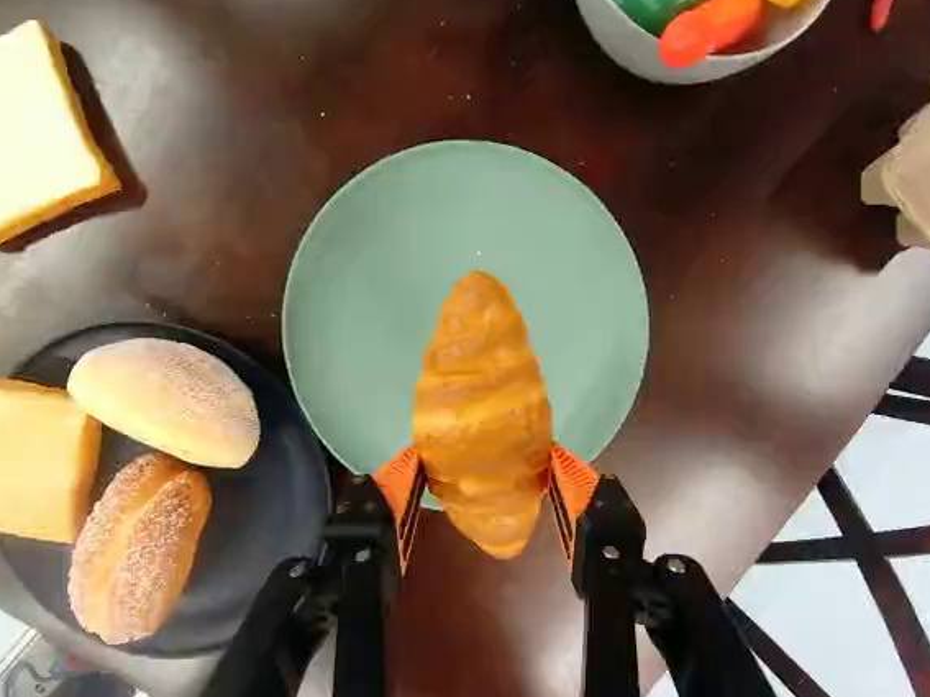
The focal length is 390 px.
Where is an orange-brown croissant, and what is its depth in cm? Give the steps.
Position in the image: (481, 405)
Opposite edges: (414, 414), (550, 414)
Span in pixels = 550 − 414 = 136 px
Real span ≈ 5.8 cm
Depth = focal length × real span ÷ span in pixels = 390 × 5.8 ÷ 136 = 16.6 cm
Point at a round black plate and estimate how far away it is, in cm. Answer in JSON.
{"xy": [269, 509], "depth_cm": 30.5}
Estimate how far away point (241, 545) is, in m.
0.308
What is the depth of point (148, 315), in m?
0.276
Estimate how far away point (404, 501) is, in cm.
15.4
